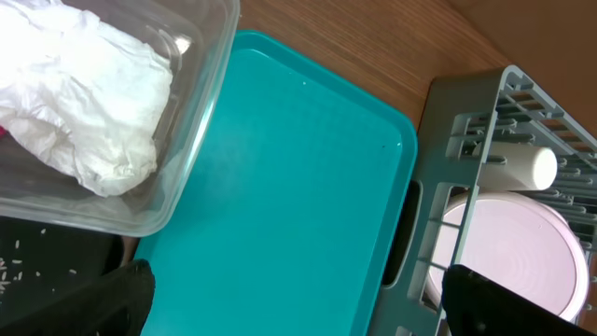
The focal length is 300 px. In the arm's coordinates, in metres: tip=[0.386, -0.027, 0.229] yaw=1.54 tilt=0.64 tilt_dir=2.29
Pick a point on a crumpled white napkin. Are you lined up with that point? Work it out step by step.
Crumpled white napkin: at (94, 103)
Spot straight below the gripper: (186, 193)
Offset right in the picture ≈ -0.072 m
Offset up in the picture ≈ 0.077 m
Picture right, in the arm's axes = (cos(yaw), sin(yaw)) = (cos(1.54), sin(1.54)) = (0.031, 1.000)
Picture up, in the arm's axes = (-sin(yaw), cos(yaw)) = (-1.000, 0.031)
Move = offset right × picture right + offset up × picture up = -0.072 × (0.031, 1.000) + 0.077 × (-1.000, 0.031) = (-0.079, -0.070) m
Target = tip + move = (0.386, -0.027) + (-0.079, -0.070) = (0.307, -0.097) m
Distance to move = √((-0.079)² + (-0.070)²) = 0.106 m
Lined up (within 0.02 m)? 0.106 ≥ 0.02, so no
